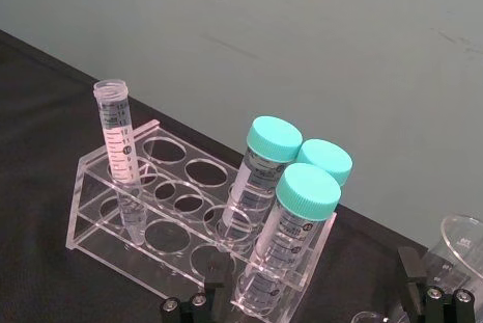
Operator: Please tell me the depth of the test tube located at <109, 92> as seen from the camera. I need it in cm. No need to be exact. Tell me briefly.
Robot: Measured from the camera, the test tube located at <109, 92> is 23 centimetres away.
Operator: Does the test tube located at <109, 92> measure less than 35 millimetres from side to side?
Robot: yes
